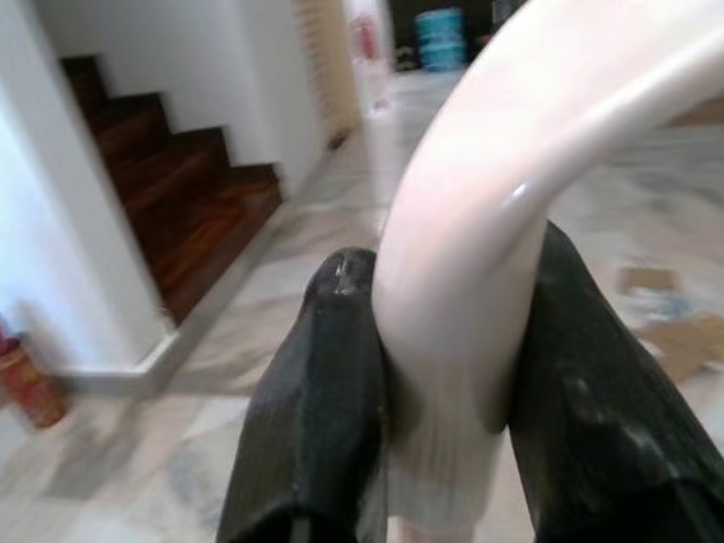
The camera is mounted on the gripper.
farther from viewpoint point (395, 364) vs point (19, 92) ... Point (19, 92)
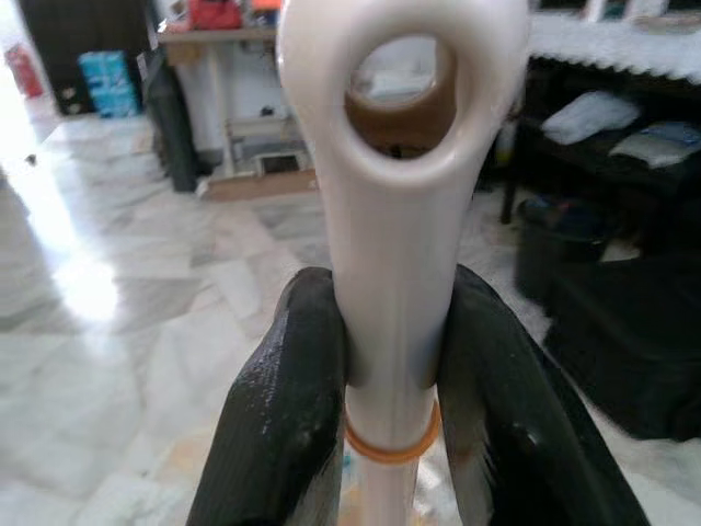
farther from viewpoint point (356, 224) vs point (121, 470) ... Point (121, 470)
